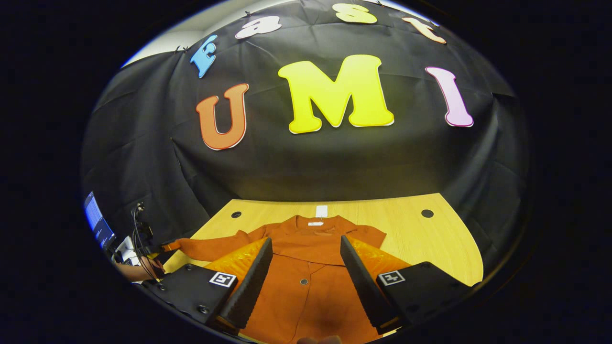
Need the camera-distance difference: pixel (182, 184) minus pixel (352, 168). Pixel (182, 184) is farther by 97 mm.
Need the camera-distance difference: pixel (192, 116) minus the garment at (306, 286). Pixel (192, 116) is farther by 254 mm.
Need the camera-distance difference: pixel (191, 230) minus pixel (243, 107). Pixel (191, 230) is farther by 209 mm.
Need the camera-distance difference: pixel (288, 156) minus pixel (365, 129). Pixel (288, 156) is farther by 110 mm.
How far off is the garment at (306, 286) from pixel (288, 156)? I get 498 mm.
dist pixel (192, 116) to pixel (352, 168)? It comes to 806 mm.
how far away is pixel (191, 230) from pixel (365, 129) That's roughly 1143 mm.
